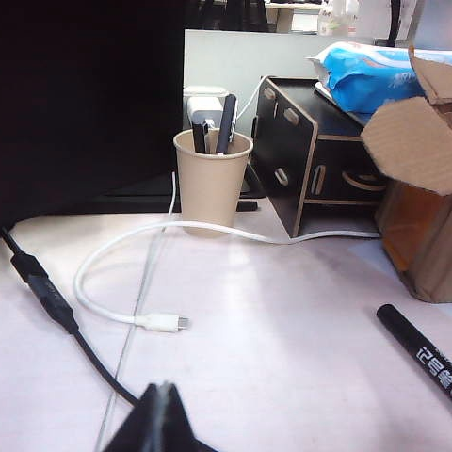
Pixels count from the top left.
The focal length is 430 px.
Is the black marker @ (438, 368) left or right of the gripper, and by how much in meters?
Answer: About 0.162 meters to the right.
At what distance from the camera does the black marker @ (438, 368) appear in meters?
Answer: Roughly 0.284 meters from the viewpoint.
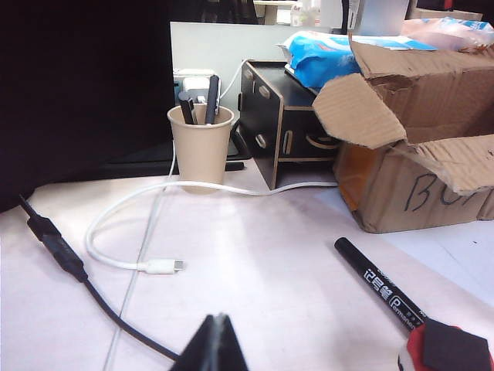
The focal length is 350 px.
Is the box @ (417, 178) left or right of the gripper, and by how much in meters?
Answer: About 0.164 meters to the right.
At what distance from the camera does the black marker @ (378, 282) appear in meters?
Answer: Roughly 0.300 meters from the viewpoint.
